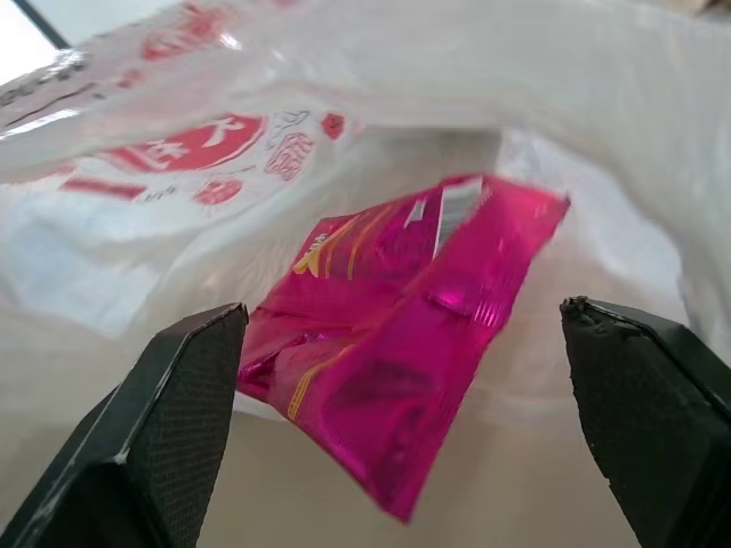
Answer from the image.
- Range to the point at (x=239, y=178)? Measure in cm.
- approximately 23.6 centimeters
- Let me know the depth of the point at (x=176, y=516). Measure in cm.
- approximately 6.4 centimeters
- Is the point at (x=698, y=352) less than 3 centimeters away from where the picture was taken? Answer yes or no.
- no
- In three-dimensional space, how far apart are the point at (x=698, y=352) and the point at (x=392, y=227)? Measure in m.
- approximately 0.096 meters
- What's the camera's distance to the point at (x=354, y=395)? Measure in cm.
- approximately 9.1 centimeters
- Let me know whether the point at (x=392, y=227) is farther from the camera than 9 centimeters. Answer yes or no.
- yes
